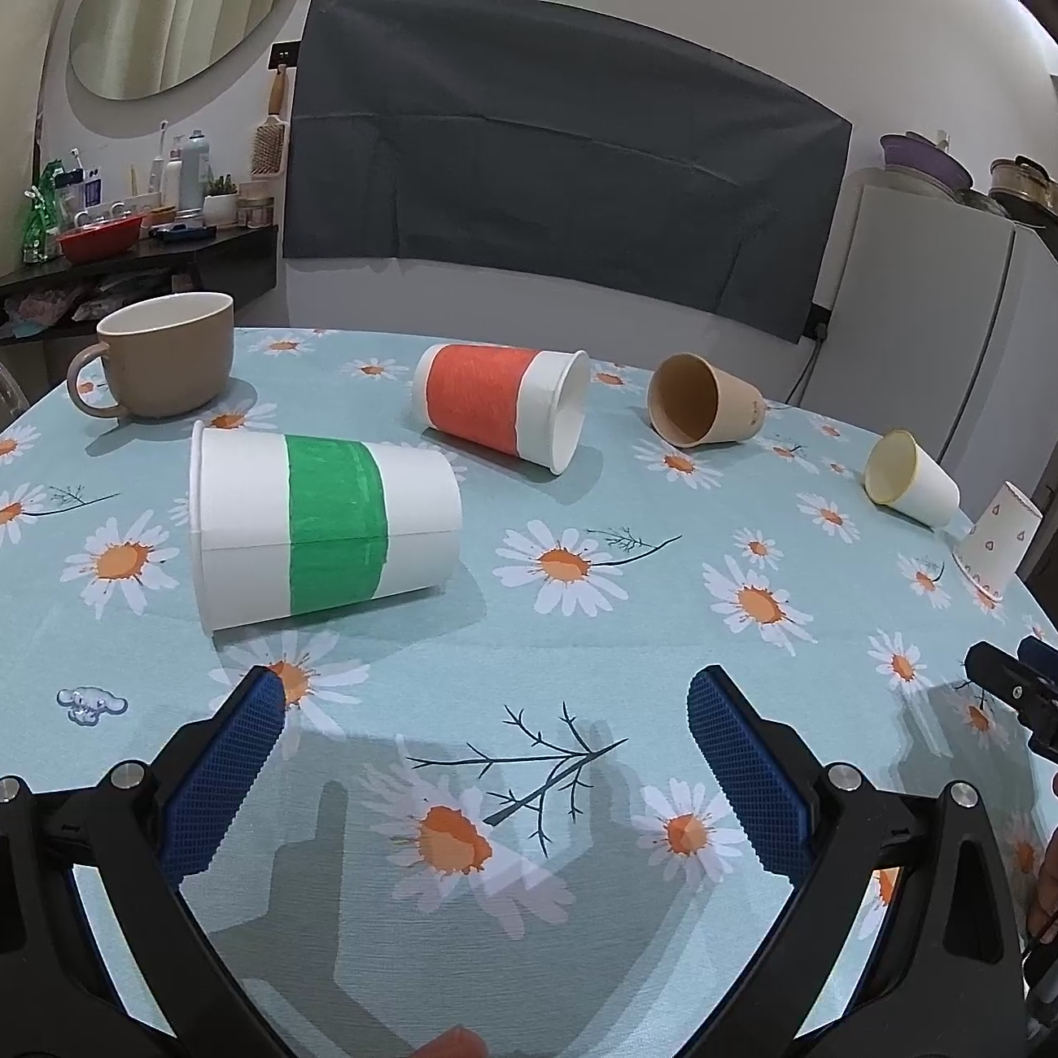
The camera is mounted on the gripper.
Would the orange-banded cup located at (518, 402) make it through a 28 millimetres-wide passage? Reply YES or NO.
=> NO.
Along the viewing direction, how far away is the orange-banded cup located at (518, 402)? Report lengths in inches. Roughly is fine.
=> About 10 inches.
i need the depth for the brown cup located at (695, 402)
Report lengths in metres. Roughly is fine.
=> About 0.36 metres.
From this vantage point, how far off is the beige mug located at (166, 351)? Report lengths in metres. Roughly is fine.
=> About 0.24 metres.
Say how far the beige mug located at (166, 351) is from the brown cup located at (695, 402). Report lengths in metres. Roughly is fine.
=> About 0.37 metres.
